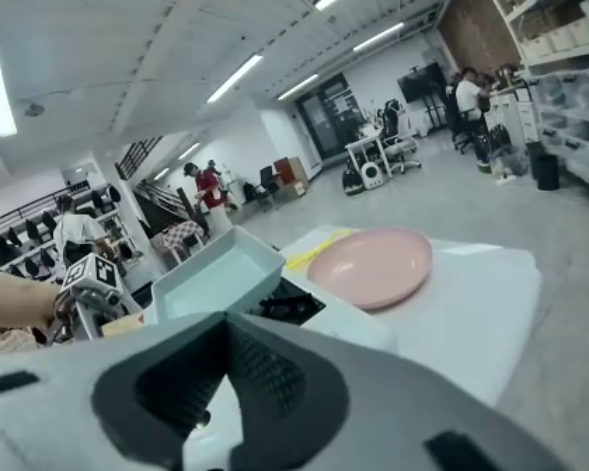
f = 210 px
**Question:** What's the length of the vector from the spot at pixel (278, 316) to the spot at pixel (112, 189) in metres?
**Answer:** About 3.25 meters

**Question:** Give me the depth of the spot at pixel (112, 189). Give it in metres.
**Answer:** About 2.23 meters

**Question:** closest to cam between the spot at pixel (278, 316) and the spot at pixel (408, 194)?
**Answer:** The spot at pixel (278, 316)

**Question:** I want the depth gap: how far behind the spot at pixel (223, 283) is the spot at pixel (89, 149) in metres?
**Answer:** About 1.86 meters

**Question:** What is the depth value of the spot at pixel (341, 307) in metres?
**Answer:** About 0.27 meters

**Question:** How far would I have to move to get from the spot at pixel (408, 194) to the spot at pixel (89, 149) in a straight line in metres?
**Answer:** About 4.77 meters

**Question:** How far back from the lens is the spot at pixel (394, 38) in metres?
**Answer:** About 3.80 meters

